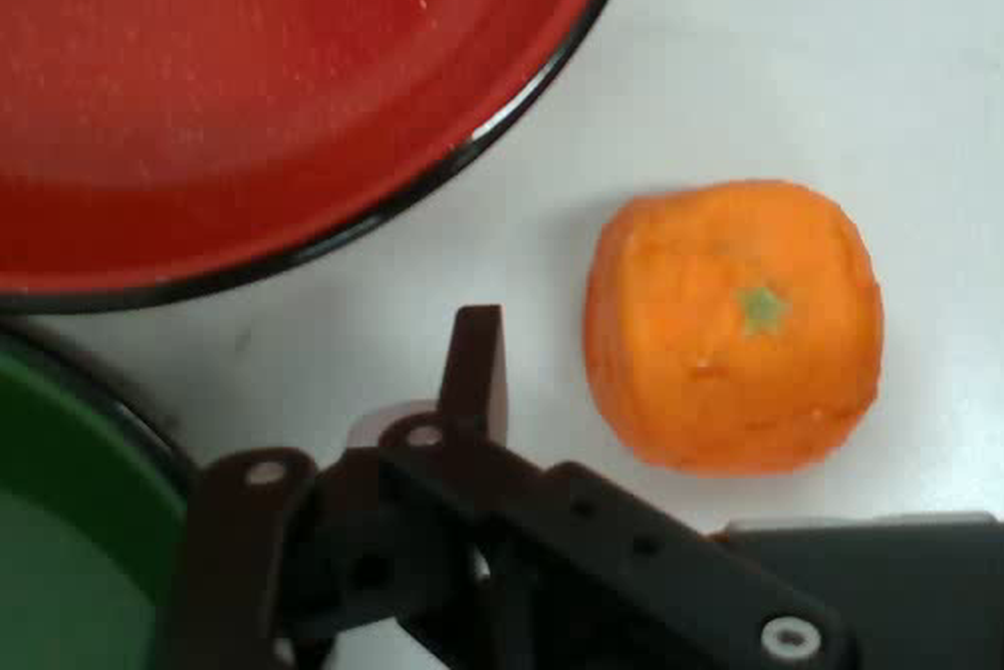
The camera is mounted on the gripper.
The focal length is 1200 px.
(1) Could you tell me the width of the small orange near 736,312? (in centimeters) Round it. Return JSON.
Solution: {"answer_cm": 6}
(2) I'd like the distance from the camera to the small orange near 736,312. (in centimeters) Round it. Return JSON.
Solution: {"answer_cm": 21}
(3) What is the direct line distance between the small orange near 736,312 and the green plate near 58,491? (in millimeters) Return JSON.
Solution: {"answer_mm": 137}
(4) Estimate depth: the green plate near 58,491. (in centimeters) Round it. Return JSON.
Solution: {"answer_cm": 24}
